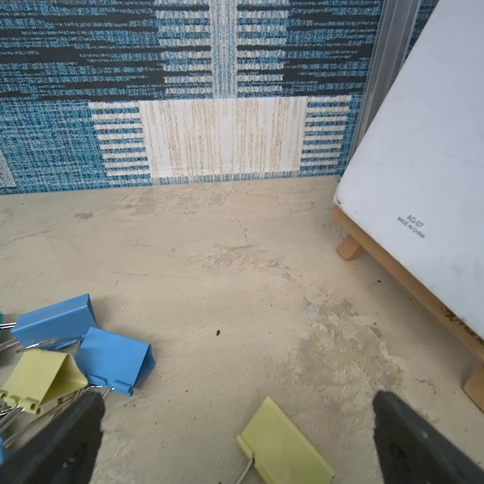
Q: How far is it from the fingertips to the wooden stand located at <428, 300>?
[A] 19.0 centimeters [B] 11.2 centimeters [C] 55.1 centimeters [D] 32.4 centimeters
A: A
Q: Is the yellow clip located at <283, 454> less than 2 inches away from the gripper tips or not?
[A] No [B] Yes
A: A
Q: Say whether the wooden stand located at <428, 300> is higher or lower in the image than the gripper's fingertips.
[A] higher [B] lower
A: A
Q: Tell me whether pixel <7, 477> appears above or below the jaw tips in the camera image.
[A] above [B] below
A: B
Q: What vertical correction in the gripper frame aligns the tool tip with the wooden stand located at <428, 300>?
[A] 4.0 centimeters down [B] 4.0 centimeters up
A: A
